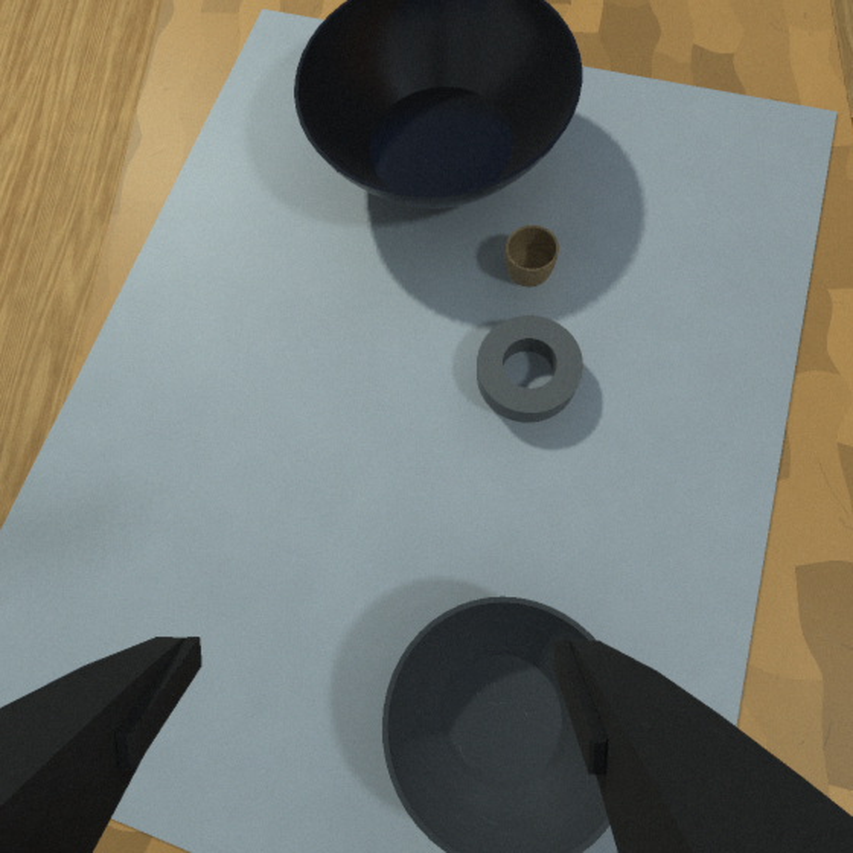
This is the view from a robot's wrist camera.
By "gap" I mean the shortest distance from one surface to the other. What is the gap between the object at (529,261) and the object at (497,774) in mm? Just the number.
195
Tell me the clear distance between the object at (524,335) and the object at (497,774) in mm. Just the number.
106
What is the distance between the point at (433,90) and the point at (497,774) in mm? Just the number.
441
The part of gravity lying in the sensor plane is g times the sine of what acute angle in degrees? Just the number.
18
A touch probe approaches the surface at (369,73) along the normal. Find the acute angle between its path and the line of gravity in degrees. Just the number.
54
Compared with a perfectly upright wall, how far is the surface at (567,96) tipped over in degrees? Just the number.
25
